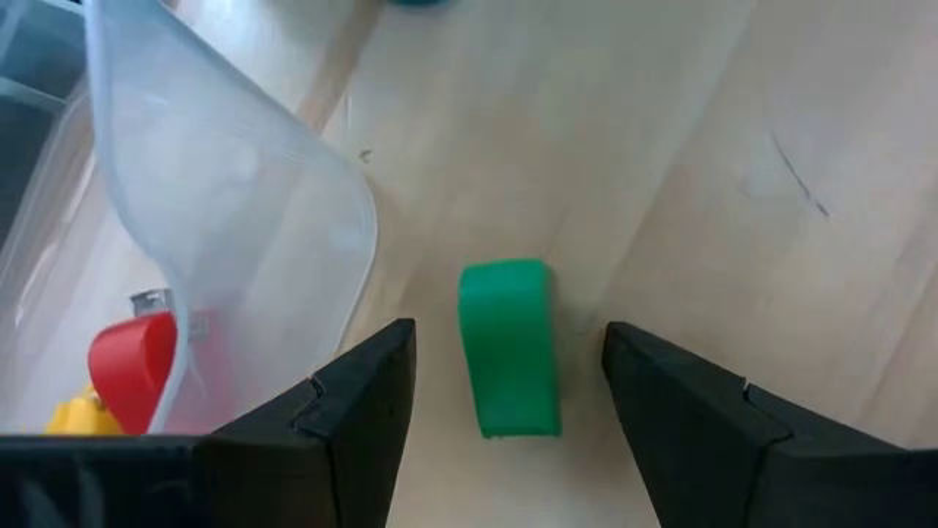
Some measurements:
### how much do we shift the wrist sideways to center the fingers on the green block
3mm left.

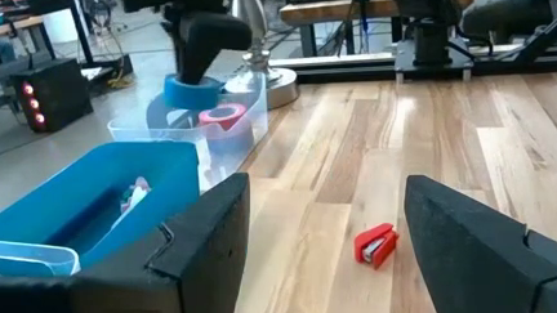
### how much do we shift the wrist sideways to center the fingers on the pink tape roll at pixel (221,119)
A) 103mm left
B) 103mm right
A

